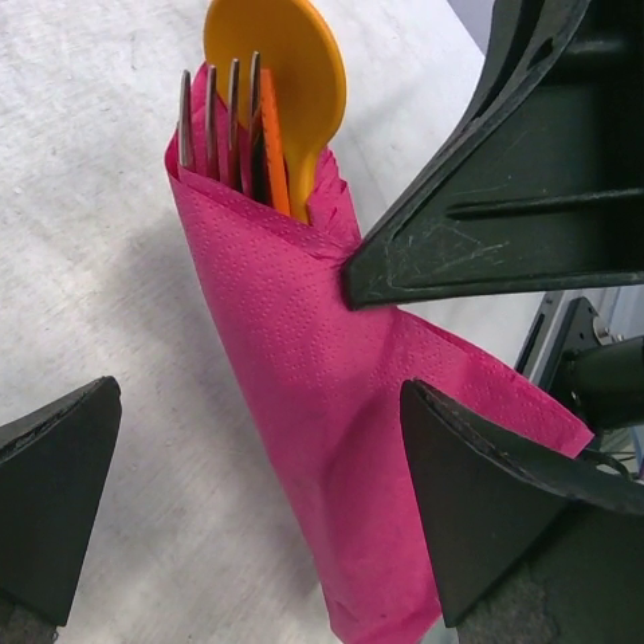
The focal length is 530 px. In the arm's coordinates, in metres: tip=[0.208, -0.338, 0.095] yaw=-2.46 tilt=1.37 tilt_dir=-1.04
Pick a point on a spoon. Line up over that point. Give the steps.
Spoon: pixel (286, 30)
Going straight down, the gripper lands at: (152, 439)
Offset right in the image ≈ -0.028 m, ignoring height (the point only appears right of the landing spot because of the viewpoint)
Offset up in the image ≈ 0.074 m
Image right, in the arm's axes = (cos(yaw), sin(yaw)) = (cos(-2.46), sin(-2.46)) = (-0.777, -0.630)
Image up, in the arm's axes = (-sin(yaw), cos(yaw)) = (0.630, -0.777)
Move = offset right * image right + offset up * image up = -0.028 * (-0.777, -0.630) + 0.074 * (0.630, -0.777) = (0.068, -0.040) m
Target = tip + move = (0.208, -0.338) + (0.068, -0.040) = (0.276, -0.378) m
Distance to move = sqrt(0.068^2 + (-0.040)^2) = 0.079 m
Lined up before the move (within 0.02 m)? 0.079 >= 0.02, so no
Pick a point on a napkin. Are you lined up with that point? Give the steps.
Napkin: pixel (322, 369)
Going straight down, the gripper lands at: (152, 439)
Offset right in the image ≈ 0.016 m
Offset up in the image ≈ 0.007 m
Image right, in the arm's axes = (cos(yaw), sin(yaw)) = (cos(-2.46), sin(-2.46)) = (-0.777, -0.630)
Image up, in the arm's axes = (-sin(yaw), cos(yaw)) = (0.630, -0.777)
Move = offset right * image right + offset up * image up = 0.016 * (-0.777, -0.630) + 0.007 * (0.630, -0.777) = (-0.008, -0.016) m
Target = tip + move = (0.208, -0.338) + (-0.008, -0.016) = (0.200, -0.354) m
Distance to move = sqrt((-0.008)^2 + (-0.016)^2) = 0.018 m
Lined up (within 0.02 m)? 0.018 < 0.02, so yes
